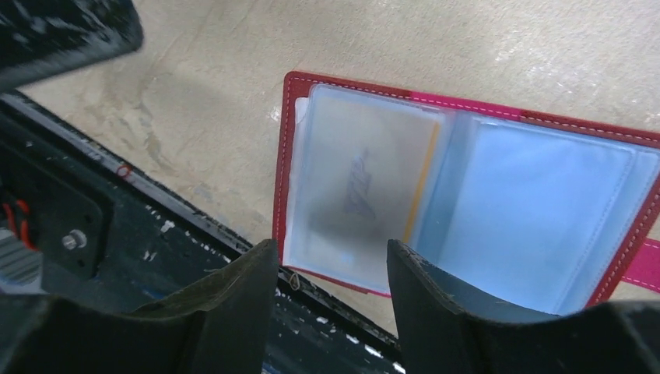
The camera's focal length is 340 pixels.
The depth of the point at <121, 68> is eighteen centimetres.
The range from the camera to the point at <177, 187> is twenty centimetres.
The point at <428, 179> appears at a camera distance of fifteen centimetres.
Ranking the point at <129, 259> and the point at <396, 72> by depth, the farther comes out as the point at <129, 259>.
